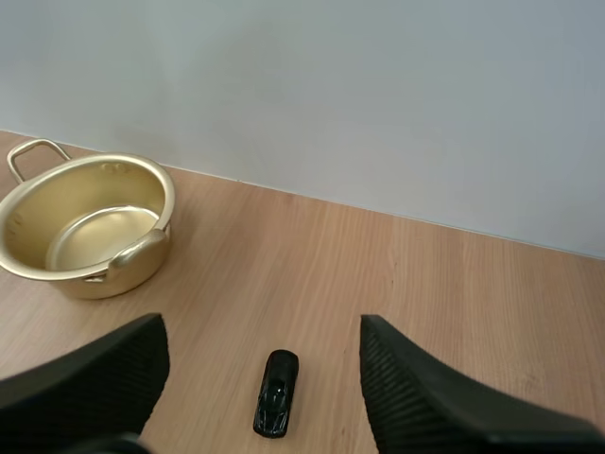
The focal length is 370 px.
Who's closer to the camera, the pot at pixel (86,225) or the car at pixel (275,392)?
the car

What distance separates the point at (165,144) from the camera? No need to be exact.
47 cm

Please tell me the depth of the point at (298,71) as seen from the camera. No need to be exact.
35 cm

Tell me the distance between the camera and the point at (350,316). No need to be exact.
36 cm

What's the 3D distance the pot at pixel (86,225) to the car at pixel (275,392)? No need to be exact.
28 cm

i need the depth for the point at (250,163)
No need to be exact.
45 cm

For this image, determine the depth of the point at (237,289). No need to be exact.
38 cm

